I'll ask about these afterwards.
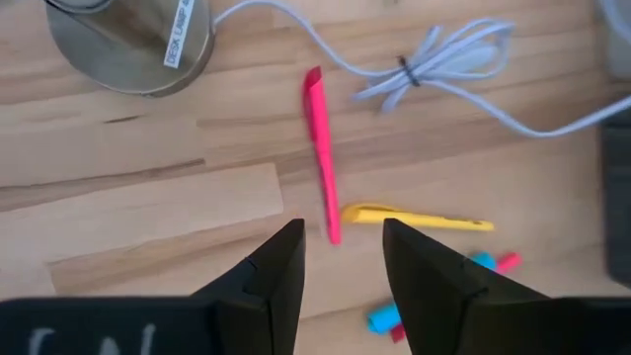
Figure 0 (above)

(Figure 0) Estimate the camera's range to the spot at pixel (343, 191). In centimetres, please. 26.0 cm
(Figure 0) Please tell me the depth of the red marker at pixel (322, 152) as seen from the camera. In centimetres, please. 24.4 cm
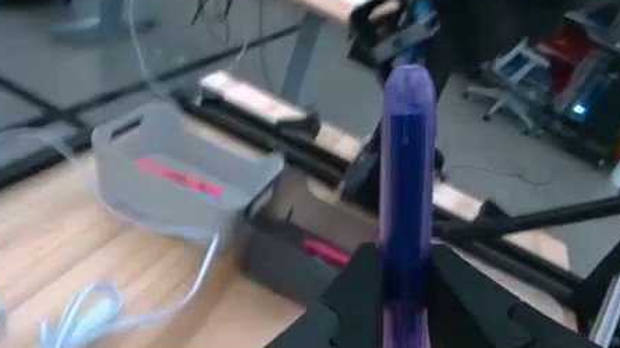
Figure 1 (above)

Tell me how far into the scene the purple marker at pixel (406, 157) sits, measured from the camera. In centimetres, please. 8.9 cm
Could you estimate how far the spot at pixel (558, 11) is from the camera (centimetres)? 22.8 cm
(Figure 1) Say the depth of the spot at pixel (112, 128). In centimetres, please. 56.6 cm
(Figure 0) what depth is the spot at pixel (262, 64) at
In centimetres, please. 23.8 cm
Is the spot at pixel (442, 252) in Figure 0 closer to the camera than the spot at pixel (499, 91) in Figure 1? yes
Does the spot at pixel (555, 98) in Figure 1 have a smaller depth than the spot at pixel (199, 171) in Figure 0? no
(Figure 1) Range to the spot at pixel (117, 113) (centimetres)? 224.7 cm
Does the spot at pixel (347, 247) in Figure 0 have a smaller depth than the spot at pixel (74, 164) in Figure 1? yes
